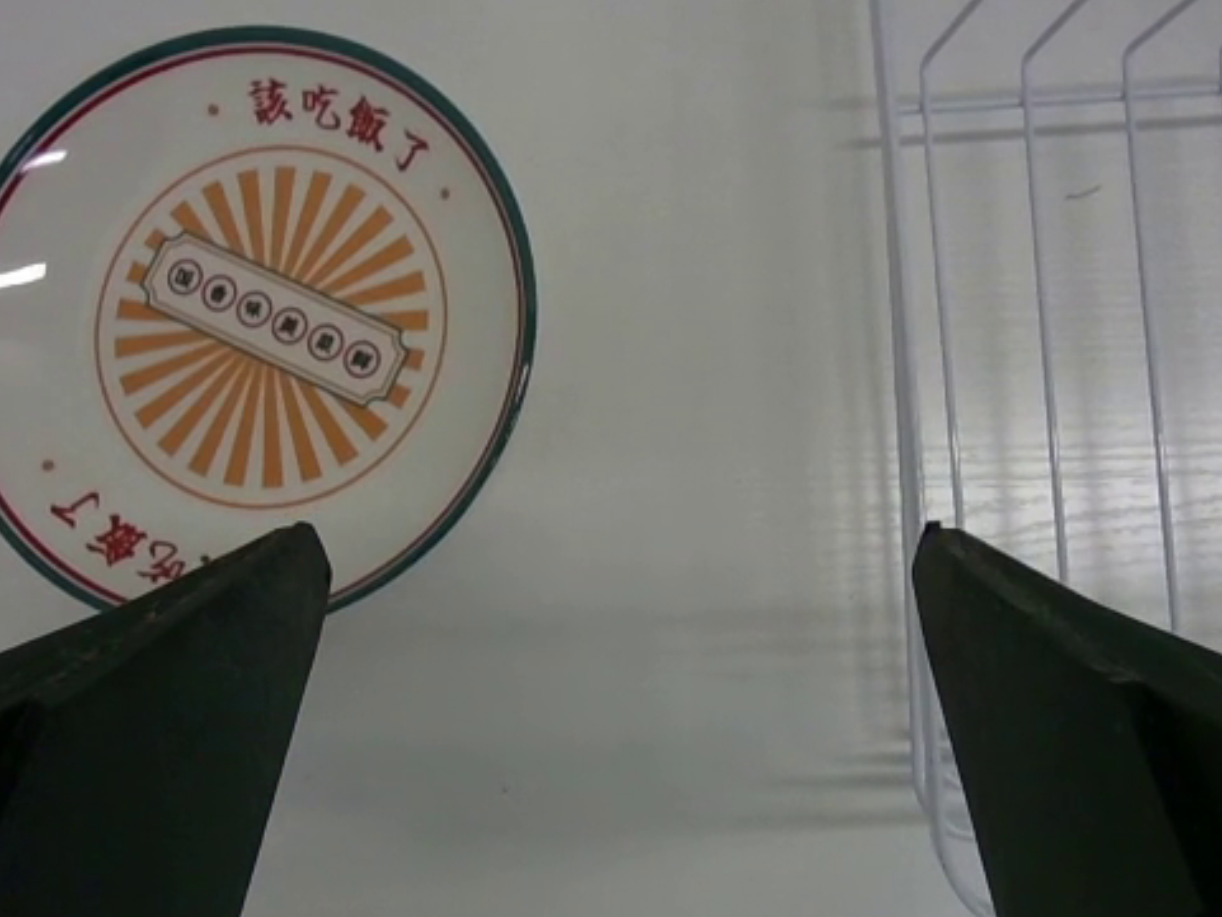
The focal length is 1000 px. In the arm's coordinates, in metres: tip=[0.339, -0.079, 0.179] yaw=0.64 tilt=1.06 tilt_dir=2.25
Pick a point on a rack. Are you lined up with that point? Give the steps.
Rack: at (1159, 326)
Going straight down, the gripper lands at: (673, 584)
Offset right in the picture ≈ 0.157 m
Offset up in the picture ≈ 0.080 m
Picture right, in the arm's axes = (cos(yaw), sin(yaw)) = (cos(0.64), sin(0.64)) = (0.802, 0.597)
Picture up, in the arm's axes = (-sin(yaw), cos(yaw)) = (-0.597, 0.802)
Move = offset right × picture right + offset up × picture up = 0.157 × (0.802, 0.597) + 0.080 × (-0.597, 0.802) = (0.078, 0.158) m
Target = tip + move = (0.339, -0.079) + (0.078, 0.158) = (0.417, 0.079) m
Distance to move = √(0.078² + 0.158²) = 0.176 m
Lined up (within 0.02 m)? 0.176 ≥ 0.02, so no
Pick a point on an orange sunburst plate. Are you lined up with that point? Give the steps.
Orange sunburst plate: at (247, 313)
Going straight down, the gripper lands at: (673, 584)
Offset right in the picture ≈ -0.143 m
Offset up in the picture ≈ 0.093 m
Picture right, in the arm's axes = (cos(yaw), sin(yaw)) = (cos(0.64), sin(0.64)) = (0.802, 0.597)
Picture up, in the arm's axes = (-sin(yaw), cos(yaw)) = (-0.597, 0.802)
Move = offset right × picture right + offset up × picture up = -0.143 × (0.802, 0.597) + 0.093 × (-0.597, 0.802) = (-0.170, -0.011) m
Target = tip + move = (0.339, -0.079) + (-0.170, -0.011) = (0.169, -0.090) m
Distance to move = √((-0.170)² + (-0.011)²) = 0.170 m
Lined up (within 0.02 m)? 0.170 ≥ 0.02, so no
